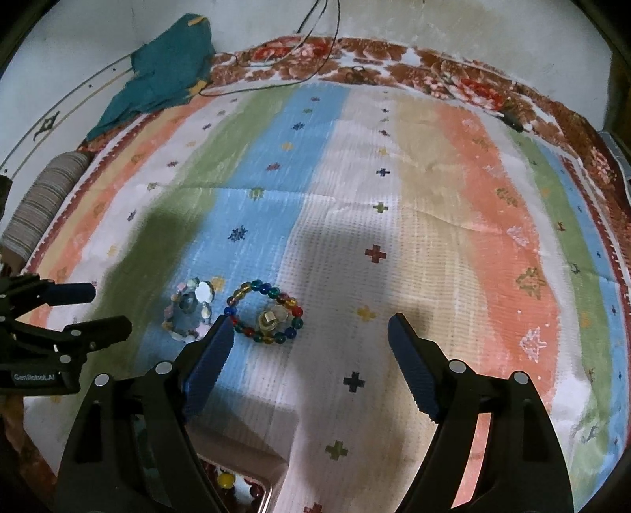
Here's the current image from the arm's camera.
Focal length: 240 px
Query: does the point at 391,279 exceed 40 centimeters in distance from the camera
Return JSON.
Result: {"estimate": false}
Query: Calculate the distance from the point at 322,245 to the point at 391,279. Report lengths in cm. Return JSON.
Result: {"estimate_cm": 7.3}
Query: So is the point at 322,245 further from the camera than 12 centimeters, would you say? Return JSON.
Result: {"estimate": true}
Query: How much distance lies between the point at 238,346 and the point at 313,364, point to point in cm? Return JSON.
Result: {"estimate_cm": 6.5}
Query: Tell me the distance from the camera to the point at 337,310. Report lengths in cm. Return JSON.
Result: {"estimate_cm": 19.7}
